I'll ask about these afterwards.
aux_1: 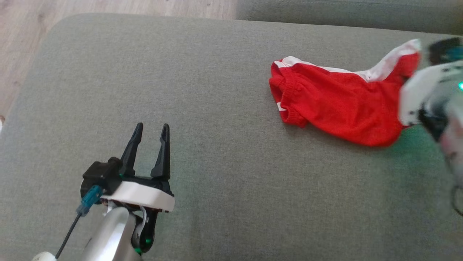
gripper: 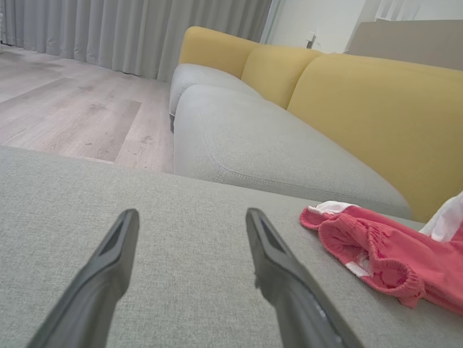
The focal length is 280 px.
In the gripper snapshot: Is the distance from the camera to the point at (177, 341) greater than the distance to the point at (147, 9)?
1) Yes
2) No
2
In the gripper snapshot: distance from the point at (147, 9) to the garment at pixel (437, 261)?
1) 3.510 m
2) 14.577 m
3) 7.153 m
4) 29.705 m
1
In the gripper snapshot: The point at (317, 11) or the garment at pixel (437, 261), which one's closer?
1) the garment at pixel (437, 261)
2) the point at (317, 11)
1
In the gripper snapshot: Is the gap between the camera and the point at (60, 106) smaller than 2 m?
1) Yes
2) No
1
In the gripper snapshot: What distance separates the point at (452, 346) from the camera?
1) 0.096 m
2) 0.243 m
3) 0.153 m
2
